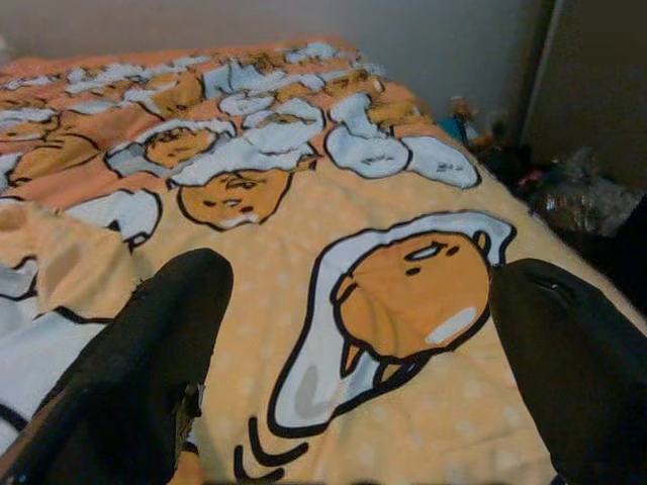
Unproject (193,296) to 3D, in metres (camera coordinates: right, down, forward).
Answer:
(-0.026, 0.010, 0.079)

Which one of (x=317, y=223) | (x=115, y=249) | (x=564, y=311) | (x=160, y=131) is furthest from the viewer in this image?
(x=160, y=131)

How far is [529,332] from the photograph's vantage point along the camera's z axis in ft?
0.280

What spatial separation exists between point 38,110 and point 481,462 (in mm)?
929

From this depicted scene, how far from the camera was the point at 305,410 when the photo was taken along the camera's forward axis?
0.260 m

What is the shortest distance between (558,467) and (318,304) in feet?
0.818

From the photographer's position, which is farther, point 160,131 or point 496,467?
point 160,131

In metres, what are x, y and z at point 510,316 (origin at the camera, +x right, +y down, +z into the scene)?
(0.041, 0.017, 0.093)

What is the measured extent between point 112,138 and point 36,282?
0.377 meters

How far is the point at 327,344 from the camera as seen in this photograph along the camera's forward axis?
11.58 inches

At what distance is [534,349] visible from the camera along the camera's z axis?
8.3 centimetres

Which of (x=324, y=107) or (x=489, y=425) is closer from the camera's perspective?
(x=489, y=425)

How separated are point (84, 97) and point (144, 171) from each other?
457 millimetres

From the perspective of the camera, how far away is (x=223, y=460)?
0.242 meters

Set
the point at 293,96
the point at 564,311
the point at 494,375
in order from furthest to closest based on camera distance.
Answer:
the point at 293,96
the point at 494,375
the point at 564,311

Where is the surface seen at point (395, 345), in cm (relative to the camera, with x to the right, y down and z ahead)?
(4.7, 7.1, 29.0)

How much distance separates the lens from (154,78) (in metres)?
0.941

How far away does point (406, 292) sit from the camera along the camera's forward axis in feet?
1.068

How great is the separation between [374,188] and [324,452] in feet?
0.925

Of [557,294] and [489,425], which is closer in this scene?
[557,294]

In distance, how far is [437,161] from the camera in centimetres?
50.4

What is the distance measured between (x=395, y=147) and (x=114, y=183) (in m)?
0.359

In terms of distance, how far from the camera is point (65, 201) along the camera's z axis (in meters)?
0.477
